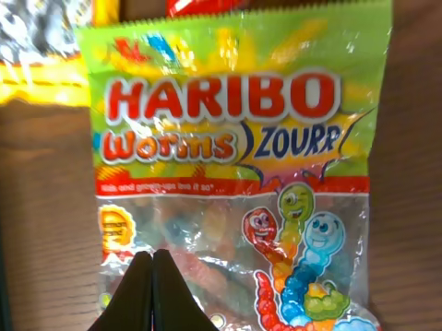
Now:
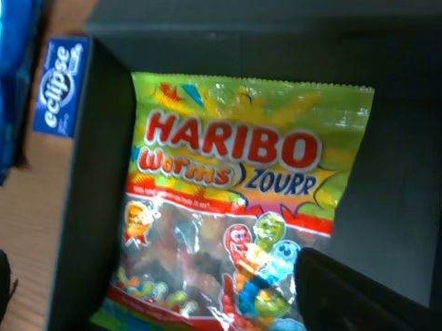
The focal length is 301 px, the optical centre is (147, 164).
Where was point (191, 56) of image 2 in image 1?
out of view
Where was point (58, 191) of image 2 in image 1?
out of view
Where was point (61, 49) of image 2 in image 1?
out of view
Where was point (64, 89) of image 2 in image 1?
out of view
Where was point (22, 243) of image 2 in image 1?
out of view
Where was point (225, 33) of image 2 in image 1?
out of view
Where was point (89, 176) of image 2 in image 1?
out of view
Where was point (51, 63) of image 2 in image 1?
out of view
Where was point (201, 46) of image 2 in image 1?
out of view
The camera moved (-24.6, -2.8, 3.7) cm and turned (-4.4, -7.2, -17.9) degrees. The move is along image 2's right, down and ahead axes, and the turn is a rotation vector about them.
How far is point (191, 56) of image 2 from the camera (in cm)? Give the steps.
Match in image 1: out of view, so can't triangulate
Estimated depth ≈ 16.7 cm
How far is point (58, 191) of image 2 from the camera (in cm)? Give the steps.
Match in image 1: out of view, so can't triangulate
Estimated depth ≈ 25.1 cm
